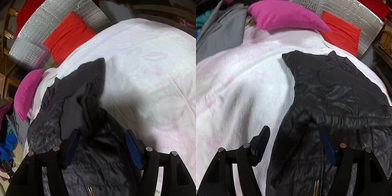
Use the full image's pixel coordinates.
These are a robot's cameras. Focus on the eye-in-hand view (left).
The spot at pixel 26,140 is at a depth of 0.557 m.
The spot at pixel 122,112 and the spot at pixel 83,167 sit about 0.128 m from each other.
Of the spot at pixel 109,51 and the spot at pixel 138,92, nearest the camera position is the spot at pixel 138,92.
